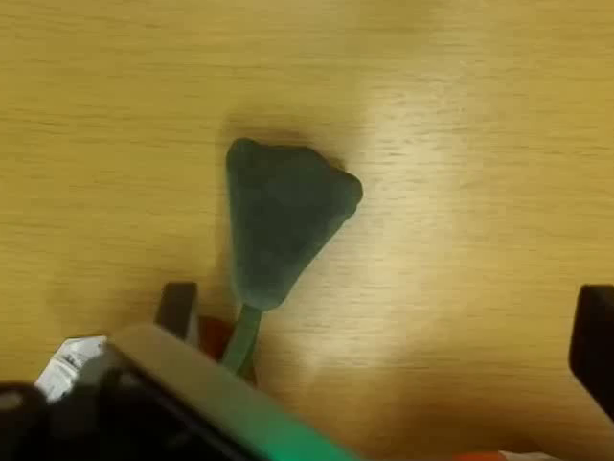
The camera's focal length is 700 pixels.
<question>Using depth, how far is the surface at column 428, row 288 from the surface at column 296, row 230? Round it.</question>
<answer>3 in</answer>
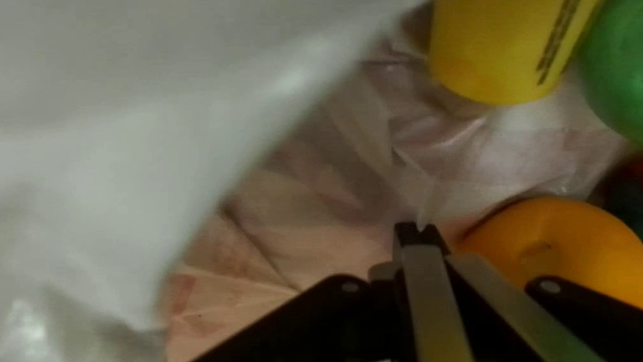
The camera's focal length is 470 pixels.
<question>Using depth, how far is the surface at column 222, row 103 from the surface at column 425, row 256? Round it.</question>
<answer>3 in</answer>
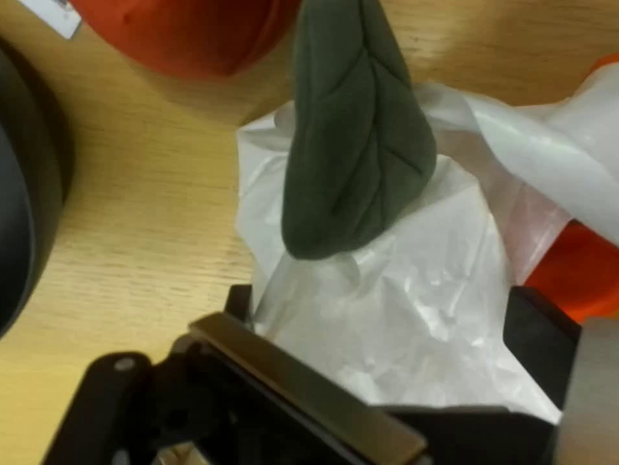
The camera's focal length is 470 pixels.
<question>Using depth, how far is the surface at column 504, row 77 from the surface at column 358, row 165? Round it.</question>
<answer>4 in</answer>
